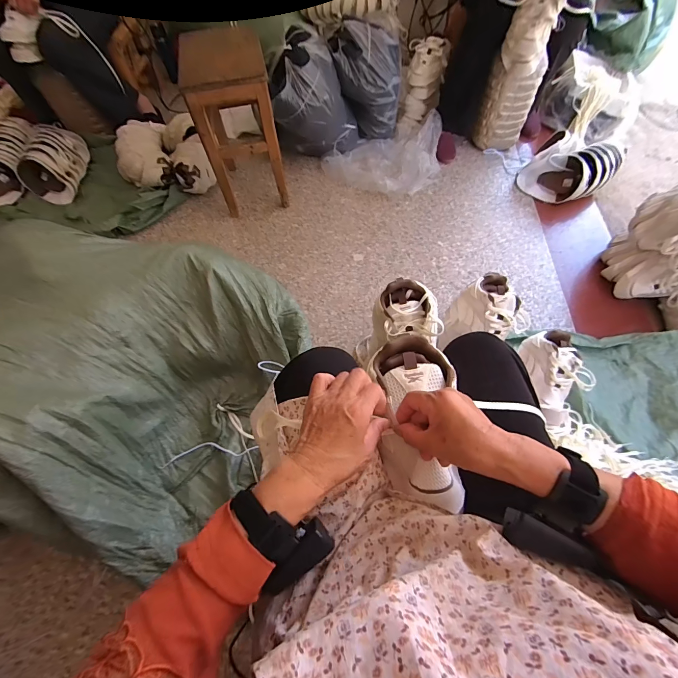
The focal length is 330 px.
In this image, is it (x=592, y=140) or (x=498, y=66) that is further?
(x=592, y=140)

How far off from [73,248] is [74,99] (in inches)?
41.25

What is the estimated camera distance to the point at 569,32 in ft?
3.57

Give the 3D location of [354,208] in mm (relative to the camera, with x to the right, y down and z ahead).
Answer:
(56, -484, 1212)

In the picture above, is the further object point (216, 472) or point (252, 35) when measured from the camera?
point (252, 35)

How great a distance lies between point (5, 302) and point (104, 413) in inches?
10.87

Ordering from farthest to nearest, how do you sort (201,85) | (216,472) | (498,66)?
(498,66), (201,85), (216,472)

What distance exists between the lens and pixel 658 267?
94.4cm

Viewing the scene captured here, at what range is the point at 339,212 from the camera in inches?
47.32

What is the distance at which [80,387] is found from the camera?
0.62m

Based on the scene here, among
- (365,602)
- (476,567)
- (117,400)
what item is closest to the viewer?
(365,602)

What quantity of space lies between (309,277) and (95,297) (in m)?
0.57

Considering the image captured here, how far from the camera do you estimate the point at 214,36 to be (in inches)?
37.46

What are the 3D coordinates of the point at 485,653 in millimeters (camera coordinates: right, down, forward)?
(85, 183, 190)

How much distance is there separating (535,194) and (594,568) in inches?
52.07

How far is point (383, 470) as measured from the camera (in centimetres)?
42.3

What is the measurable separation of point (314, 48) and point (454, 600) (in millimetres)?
1462

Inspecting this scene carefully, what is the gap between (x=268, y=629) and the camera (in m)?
0.30

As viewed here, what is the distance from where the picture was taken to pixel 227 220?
119.2cm

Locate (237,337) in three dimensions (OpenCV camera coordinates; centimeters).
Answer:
(-26.2, -0.3, 84.4)

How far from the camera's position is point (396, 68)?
1231 millimetres

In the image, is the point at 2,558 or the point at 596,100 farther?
the point at 596,100

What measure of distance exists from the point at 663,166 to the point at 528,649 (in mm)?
2105
